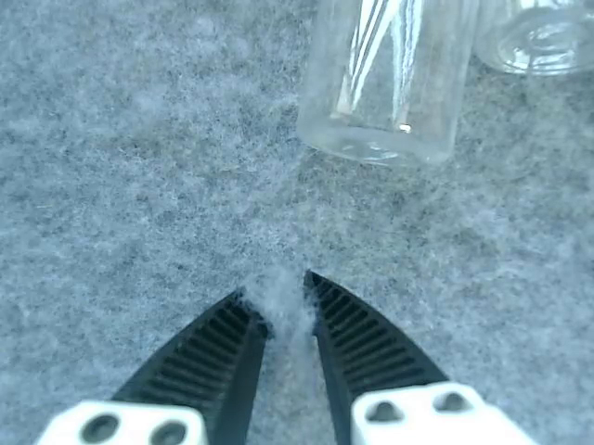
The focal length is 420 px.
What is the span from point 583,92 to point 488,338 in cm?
8.1

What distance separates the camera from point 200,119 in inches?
5.42

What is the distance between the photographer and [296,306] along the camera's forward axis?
132 millimetres

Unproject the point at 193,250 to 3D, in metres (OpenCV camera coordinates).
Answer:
(-0.034, 0.009, 0.136)

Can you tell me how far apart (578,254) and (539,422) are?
51 millimetres

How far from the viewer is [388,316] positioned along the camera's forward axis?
0.13 m

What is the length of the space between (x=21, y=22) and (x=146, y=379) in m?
0.13

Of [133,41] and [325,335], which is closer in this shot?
[325,335]

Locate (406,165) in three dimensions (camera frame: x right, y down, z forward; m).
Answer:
(0.034, -0.018, 0.131)

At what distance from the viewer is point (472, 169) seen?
0.13 metres

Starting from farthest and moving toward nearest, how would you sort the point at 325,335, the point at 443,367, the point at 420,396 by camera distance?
the point at 443,367
the point at 325,335
the point at 420,396

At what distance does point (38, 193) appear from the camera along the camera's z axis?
141mm

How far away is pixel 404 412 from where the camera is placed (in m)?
0.07

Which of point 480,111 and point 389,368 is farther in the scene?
point 480,111

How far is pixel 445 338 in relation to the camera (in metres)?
0.13

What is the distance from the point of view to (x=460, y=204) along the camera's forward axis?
13.0 centimetres

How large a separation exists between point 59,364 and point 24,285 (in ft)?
0.10

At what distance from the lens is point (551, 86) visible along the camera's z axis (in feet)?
0.43

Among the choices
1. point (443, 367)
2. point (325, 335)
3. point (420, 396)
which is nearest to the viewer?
point (420, 396)

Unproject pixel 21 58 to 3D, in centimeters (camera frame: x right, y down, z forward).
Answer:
(-9.4, -5.6, 14.4)

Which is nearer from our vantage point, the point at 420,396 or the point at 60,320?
the point at 420,396

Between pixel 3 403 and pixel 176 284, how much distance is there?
0.07 metres

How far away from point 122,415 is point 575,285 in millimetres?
127
